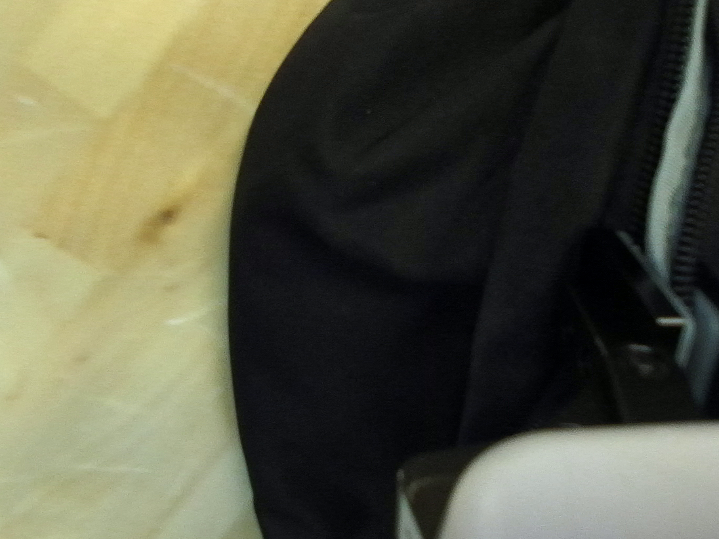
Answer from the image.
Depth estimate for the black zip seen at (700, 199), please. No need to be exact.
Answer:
15 centimeters
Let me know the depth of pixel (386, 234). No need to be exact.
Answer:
20 centimeters
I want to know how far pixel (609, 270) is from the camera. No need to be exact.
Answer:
14 centimeters
